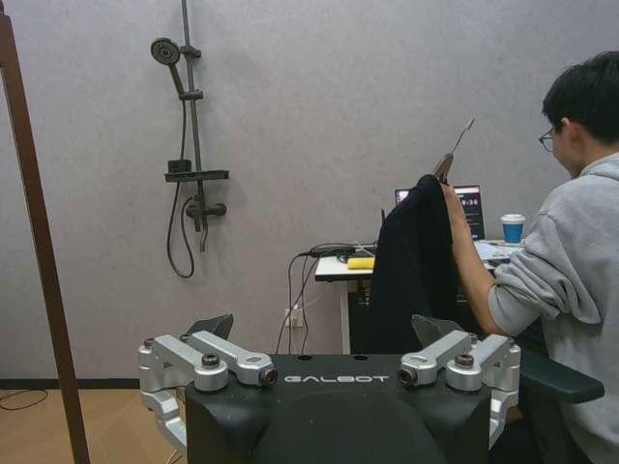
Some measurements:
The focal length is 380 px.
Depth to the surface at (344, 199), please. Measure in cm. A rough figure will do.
Depth: 175 centimetres.

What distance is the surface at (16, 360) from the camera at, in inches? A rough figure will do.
Its depth is about 82 inches.

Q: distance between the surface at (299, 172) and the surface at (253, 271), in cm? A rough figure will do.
52 centimetres

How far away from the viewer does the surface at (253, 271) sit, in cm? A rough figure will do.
185 centimetres from the camera.

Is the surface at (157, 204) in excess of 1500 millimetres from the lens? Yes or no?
yes

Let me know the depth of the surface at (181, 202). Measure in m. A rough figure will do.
About 1.83 metres.

